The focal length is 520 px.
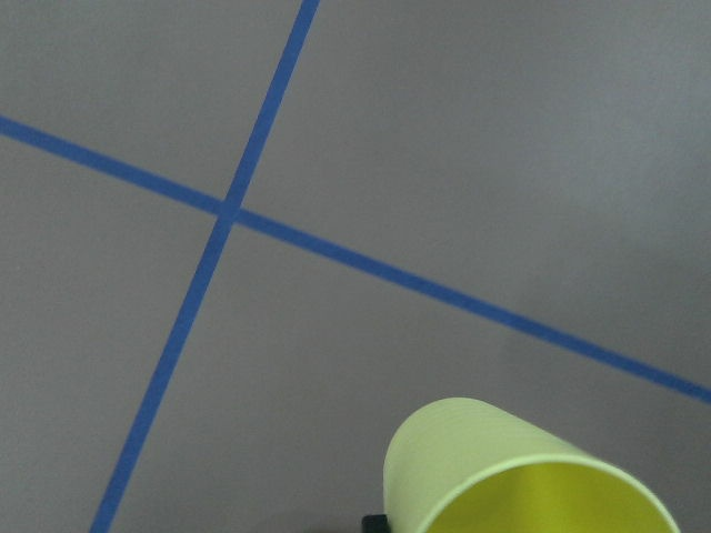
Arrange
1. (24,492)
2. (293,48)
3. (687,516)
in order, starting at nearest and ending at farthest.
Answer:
(24,492) → (293,48) → (687,516)

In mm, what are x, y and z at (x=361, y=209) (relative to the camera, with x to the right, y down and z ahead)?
(4, -39, 331)

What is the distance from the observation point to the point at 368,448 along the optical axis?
0.32 m

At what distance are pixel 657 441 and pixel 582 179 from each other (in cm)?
18.8

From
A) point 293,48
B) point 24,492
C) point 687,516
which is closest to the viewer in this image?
point 24,492

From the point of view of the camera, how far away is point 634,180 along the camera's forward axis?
368mm

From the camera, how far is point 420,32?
1.141ft

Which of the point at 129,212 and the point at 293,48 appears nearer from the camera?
the point at 129,212

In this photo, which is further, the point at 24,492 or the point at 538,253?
the point at 538,253

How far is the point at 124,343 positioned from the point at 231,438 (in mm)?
83

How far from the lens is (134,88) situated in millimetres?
313

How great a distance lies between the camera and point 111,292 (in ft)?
0.99

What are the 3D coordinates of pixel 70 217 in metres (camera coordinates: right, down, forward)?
(-0.166, -0.031, 0.301)

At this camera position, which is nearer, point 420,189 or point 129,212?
point 129,212

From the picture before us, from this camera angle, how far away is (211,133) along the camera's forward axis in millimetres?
318

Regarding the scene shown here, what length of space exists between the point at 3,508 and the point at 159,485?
83mm

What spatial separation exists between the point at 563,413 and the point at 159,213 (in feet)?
0.95

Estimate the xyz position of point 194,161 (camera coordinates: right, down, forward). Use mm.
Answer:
(-98, -66, 315)

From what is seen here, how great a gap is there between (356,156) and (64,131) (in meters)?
0.17

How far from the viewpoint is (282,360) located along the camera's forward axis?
0.32m

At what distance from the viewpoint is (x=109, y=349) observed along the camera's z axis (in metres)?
0.30

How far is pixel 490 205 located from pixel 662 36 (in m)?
0.19

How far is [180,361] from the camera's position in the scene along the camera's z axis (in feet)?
1.00
